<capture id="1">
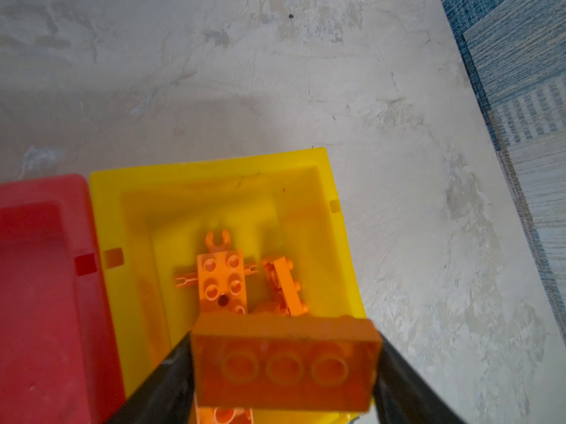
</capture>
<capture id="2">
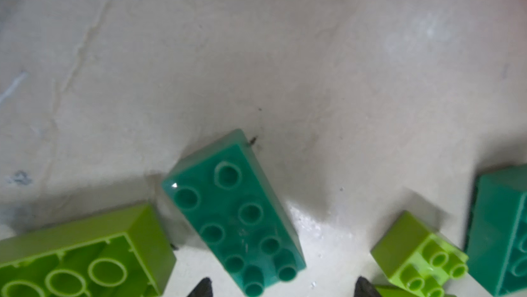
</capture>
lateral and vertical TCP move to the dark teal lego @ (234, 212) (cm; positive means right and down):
(-1.8, -3.5)
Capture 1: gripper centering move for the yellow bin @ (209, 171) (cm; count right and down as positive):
(-3.4, -4.9)
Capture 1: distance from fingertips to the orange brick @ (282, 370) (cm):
1.9
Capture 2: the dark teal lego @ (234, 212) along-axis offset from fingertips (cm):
0.5
